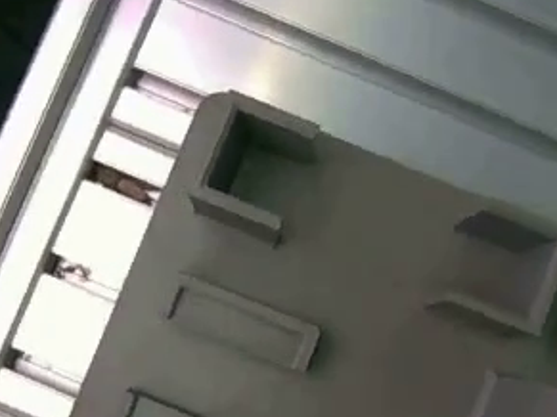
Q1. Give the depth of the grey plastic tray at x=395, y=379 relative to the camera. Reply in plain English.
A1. The distance between the lens and the grey plastic tray at x=395, y=379 is 28.3 cm.

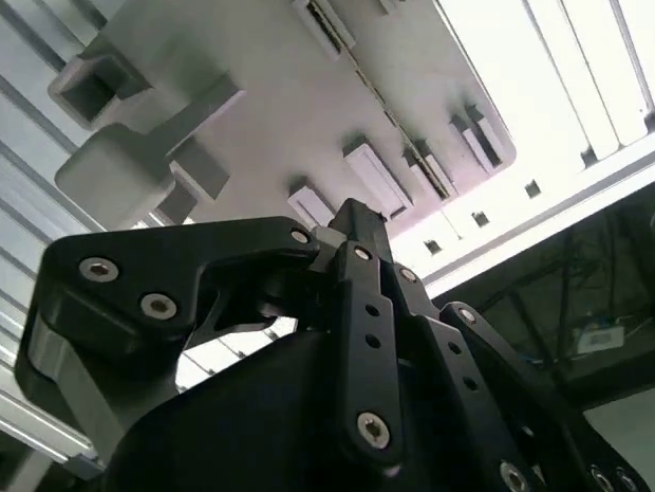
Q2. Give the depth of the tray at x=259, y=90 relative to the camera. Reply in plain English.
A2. The distance between the lens and the tray at x=259, y=90 is 25.5 cm.

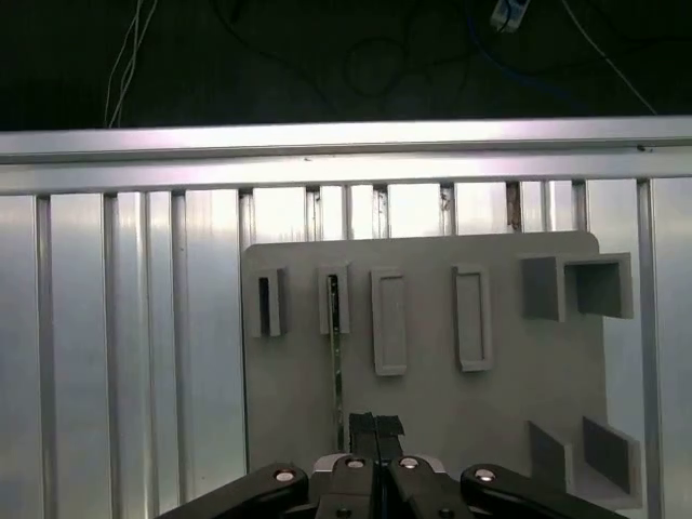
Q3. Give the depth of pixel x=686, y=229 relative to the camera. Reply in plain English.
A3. The distance between the lens and pixel x=686, y=229 is 25.6 cm.

